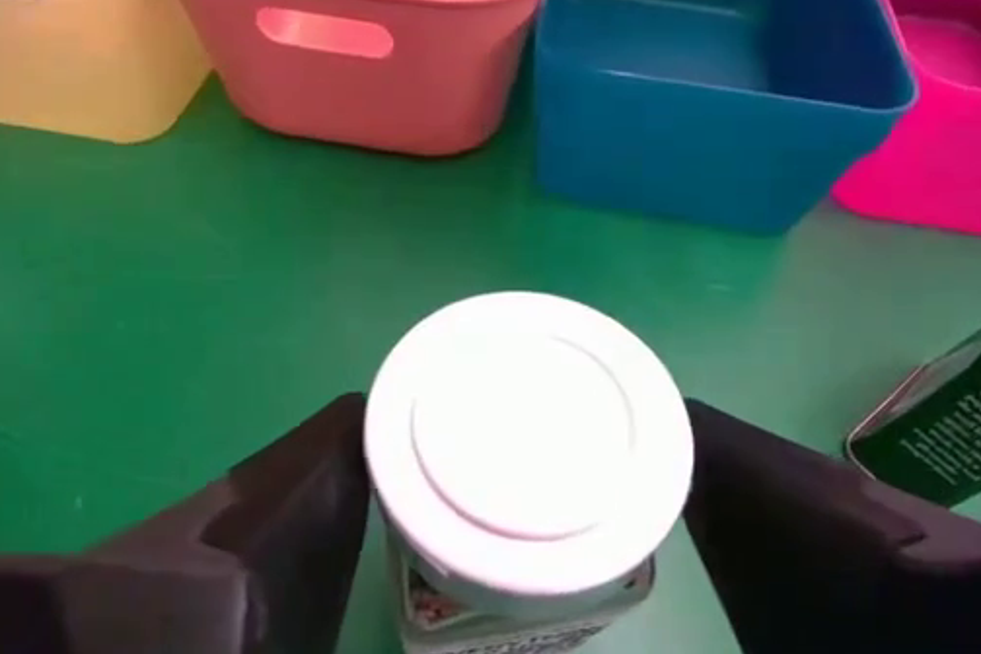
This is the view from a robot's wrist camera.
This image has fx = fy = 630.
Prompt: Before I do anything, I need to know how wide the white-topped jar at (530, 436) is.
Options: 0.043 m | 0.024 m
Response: 0.043 m

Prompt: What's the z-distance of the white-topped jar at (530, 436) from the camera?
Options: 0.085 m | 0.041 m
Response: 0.085 m

